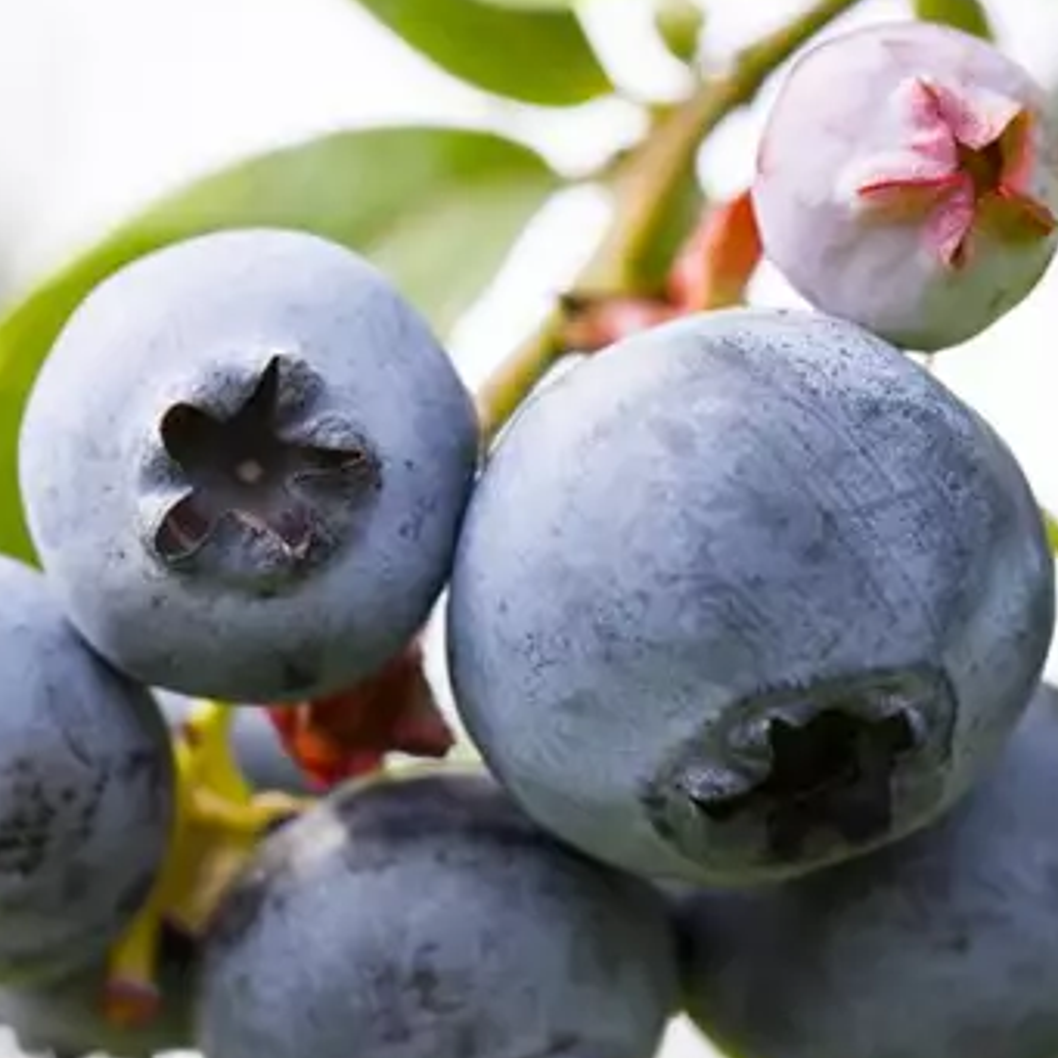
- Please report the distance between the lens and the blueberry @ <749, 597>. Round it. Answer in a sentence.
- In camera coordinates, the blueberry @ <749, 597> has a depth of 5 inches.
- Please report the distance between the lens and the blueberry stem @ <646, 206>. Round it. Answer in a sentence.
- In camera coordinates, the blueberry stem @ <646, 206> has a depth of 6 inches.
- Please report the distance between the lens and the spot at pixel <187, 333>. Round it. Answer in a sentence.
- In camera coordinates, the spot at pixel <187, 333> has a depth of 5 inches.
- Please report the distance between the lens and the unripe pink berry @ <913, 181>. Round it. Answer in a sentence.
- In camera coordinates, the unripe pink berry @ <913, 181> has a depth of 5 inches.
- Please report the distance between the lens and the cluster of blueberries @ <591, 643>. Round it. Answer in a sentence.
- In camera coordinates, the cluster of blueberries @ <591, 643> has a depth of 5 inches.
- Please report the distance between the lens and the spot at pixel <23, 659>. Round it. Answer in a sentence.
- In camera coordinates, the spot at pixel <23, 659> has a depth of 5 inches.
